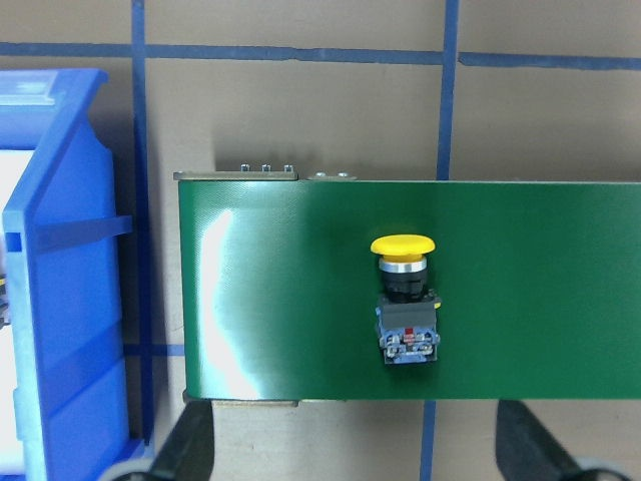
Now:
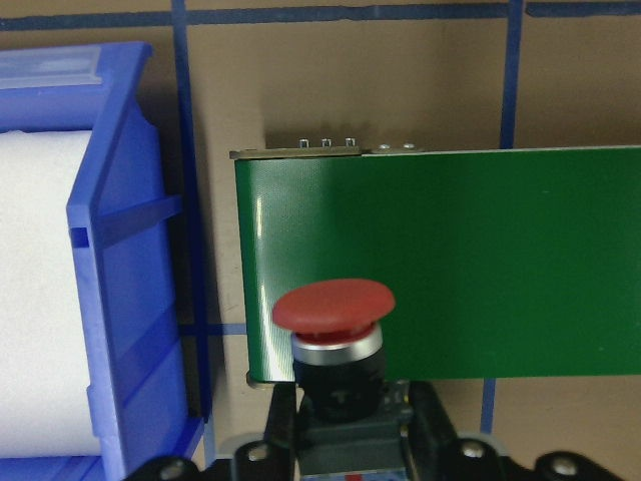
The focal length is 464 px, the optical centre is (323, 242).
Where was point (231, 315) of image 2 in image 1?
[176, 336]
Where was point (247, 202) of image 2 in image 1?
[189, 222]
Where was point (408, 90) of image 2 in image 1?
[351, 125]
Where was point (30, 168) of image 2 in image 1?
out of view
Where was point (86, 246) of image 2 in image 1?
[19, 250]
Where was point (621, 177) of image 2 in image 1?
[538, 209]
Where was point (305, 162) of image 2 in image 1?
[244, 185]
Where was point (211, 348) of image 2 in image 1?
[155, 368]
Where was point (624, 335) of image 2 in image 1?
[546, 360]
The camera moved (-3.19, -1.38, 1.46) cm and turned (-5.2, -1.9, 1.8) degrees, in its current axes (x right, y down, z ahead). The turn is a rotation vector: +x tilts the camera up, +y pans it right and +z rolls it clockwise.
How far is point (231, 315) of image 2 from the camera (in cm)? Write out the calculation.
In image 1: (176, 336)
Lens distortion: small
With the camera's turn undone = (176, 336) rotated by (5.2, 1.9, -1.8) degrees = (197, 296)
Parallax in x = 197 − 231 = -34 px
Pixels from centre = 197 − 323 = -126 px
Depth = (focal length × move right − pixels from centre × move ahead) ÷ parallax = (464 × (-3.19) − (-126) × 1.46) ÷ (-34) = (-1480.16 − (-183.96)) ÷ (-34) = -1296.2 ÷ (-34) = 38.1 cm
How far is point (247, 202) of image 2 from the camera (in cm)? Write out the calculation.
In image 1: (189, 222)
Lens distortion: small
With the camera's turn undone = (189, 222) rotated by (5.2, 1.9, -1.8) degrees = (203, 184)
Parallax in x = 203 − 247 = -44 px
Pixels from centre = 203 − 323 = -120 px
Depth = (focal length × move right − pixels from centre × move ahead) ÷ parallax = (464 × (-3.19) − (-120) × 1.46) ÷ (-44) = (-1480.16 − (-175.2)) ÷ (-44) = -1304.96 ÷ (-44) = 29.7 cm
